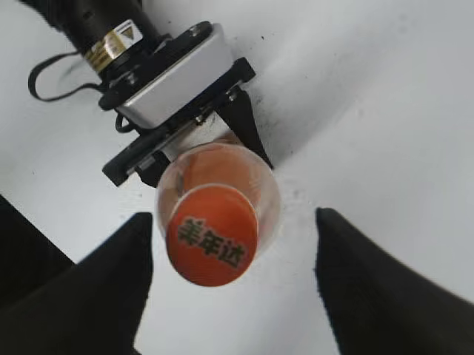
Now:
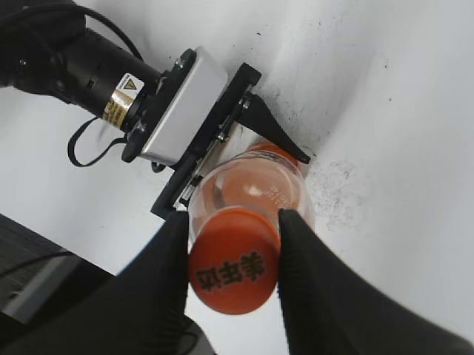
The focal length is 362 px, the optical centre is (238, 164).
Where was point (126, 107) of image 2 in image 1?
[114, 54]
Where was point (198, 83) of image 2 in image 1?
[204, 58]
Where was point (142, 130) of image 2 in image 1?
[131, 83]
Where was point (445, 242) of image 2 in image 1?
hidden
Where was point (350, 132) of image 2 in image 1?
[311, 158]
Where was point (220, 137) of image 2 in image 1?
[198, 119]
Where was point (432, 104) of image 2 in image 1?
[386, 160]
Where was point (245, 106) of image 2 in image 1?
[231, 98]
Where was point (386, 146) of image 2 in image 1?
[336, 182]
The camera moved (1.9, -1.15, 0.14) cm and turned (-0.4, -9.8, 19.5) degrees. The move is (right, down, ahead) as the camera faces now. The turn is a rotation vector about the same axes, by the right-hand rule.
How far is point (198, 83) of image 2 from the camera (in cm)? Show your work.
Same point in image 1: (204, 58)
Lens distortion: small
Without the rotation = (204, 58) rotated by (0.4, 9.8, -19.5) degrees = (231, 63)
Disparity in x = 231 - 198 = 33 px
Pixels from centre = 231 - 238 = -7 px
Depth = (focal length * move right - pixels from centre * move ahead) / disparity = (362 * 1.9 - (-7) * 0.14) / 33 = (687.8 - (-0.98)) / 33 = 688.78 / 33 = 20.9 cm
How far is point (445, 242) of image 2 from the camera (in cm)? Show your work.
Same point in image 1: hidden, so can't triangulate
Estimated depth ≈ 33.0 cm
